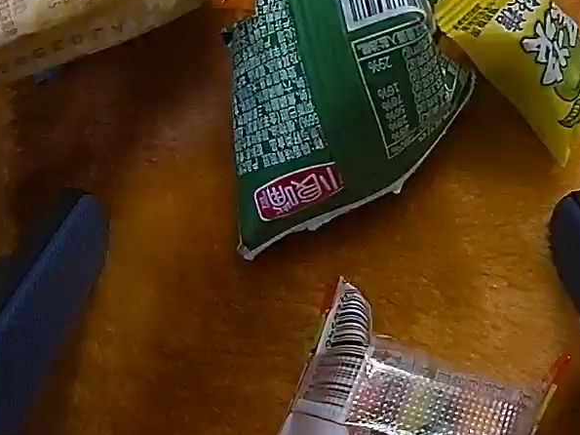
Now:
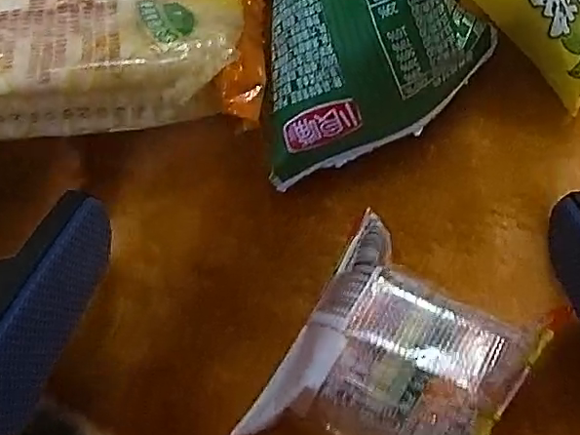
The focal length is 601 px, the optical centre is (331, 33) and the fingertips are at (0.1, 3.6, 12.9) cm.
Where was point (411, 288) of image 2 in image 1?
[407, 365]
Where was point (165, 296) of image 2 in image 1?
[124, 381]
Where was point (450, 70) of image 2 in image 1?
[435, 123]
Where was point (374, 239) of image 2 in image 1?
[356, 313]
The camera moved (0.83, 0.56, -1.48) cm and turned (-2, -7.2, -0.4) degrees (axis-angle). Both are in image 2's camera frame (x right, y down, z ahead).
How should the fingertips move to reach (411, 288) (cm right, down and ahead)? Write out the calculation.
In image 1: (407, 365)
Lens distortion: large, but it has little effect on this depth
With the camera's turn undone = (407, 365) rotated by (2, 7.2, 0.4) degrees = (481, 346)
Disparity in x = 481 − 411 = 70 px
Pixels from centre = 481 − 331 = 150 px
Depth = (focal length × move right − pixels from centre × move ahead) / disparity = (601 × 0.83 − 150 × (-1.48)) / 70 = (498.83 − (-222)) / 70 = 720.83 / 70 = 10.3 cm
Right of the camera ≈ 1.5 cm
Down from the camera ≈ 4.7 cm
From the fingertips = (right, down, depth) − fingertips = (1.5, 4.7, 10.3) − (0.1, 3.6, 12.9) = (1.4, 1.1, -2.6) cm
Would closing now pinch that exact spot? maybe
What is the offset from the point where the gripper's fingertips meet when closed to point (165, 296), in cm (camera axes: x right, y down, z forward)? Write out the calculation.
In image 1: (124, 381)
Lens distortion: too large to triangulate
Estimated depth ≈ 11.4 cm
Right of the camera ≈ -3.5 cm
Down from the camera ≈ 5.5 cm
From the fingertips = (right, down, depth) − fingertips = (-3.5, 5.5, 11.4) − (0.1, 3.6, 12.9) = (-3.6, 1.9, -1.5) cm
Would closing now pinch that exact spot? maybe
